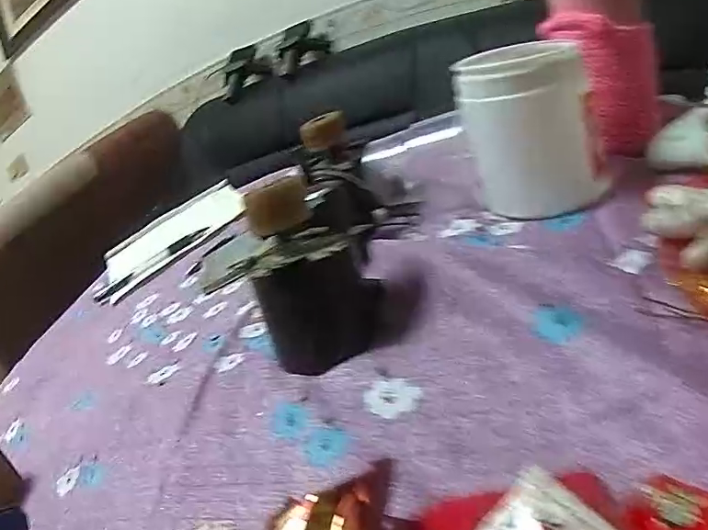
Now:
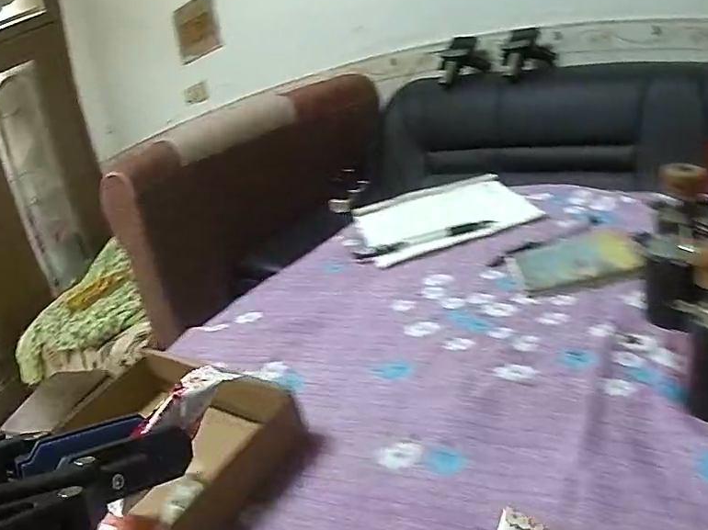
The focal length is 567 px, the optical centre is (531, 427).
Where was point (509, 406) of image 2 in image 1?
[145, 408]
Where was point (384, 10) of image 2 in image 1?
[167, 42]
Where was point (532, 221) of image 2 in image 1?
[241, 217]
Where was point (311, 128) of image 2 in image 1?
[115, 177]
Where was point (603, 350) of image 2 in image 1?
[235, 328]
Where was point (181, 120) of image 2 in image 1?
[7, 200]
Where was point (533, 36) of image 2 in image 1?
[305, 29]
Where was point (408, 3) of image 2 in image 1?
[187, 29]
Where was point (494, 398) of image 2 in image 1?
[136, 404]
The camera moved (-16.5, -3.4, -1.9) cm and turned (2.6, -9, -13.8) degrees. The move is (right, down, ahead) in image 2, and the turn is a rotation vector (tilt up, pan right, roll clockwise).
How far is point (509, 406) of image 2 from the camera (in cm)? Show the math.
In image 1: (145, 408)
Lens distortion: too large to triangulate
Estimated depth ≈ 33.8 cm
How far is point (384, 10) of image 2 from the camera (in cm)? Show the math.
In image 1: (167, 42)
Lens distortion: too large to triangulate
Estimated depth ≈ 146.4 cm
